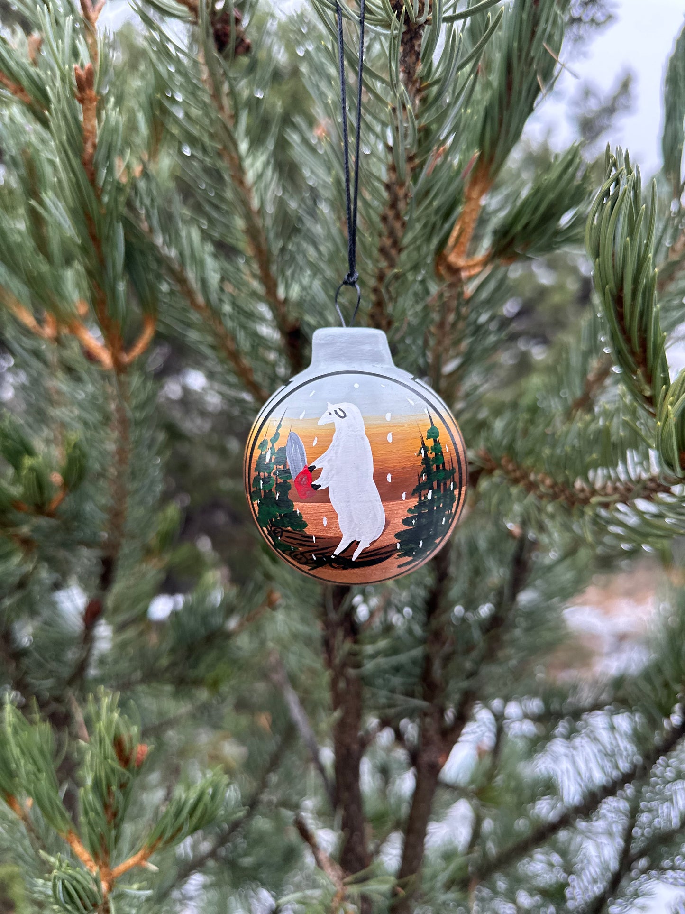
Query: Pick the nearer of the round ornament at (355,464) and the pine branch at (252,219).
Result: The round ornament.
Query: Distance, the round ornament at (355,464) to the brown branch at (347,722)? Roughly is fine.
Result: 15 cm.
Query: distance camera the brown branch at (347,722)
Roughly is fine.
Result: 37 cm.
Query: Range to the surface at (88,204)? Roughly is fine.
Result: 27 cm.
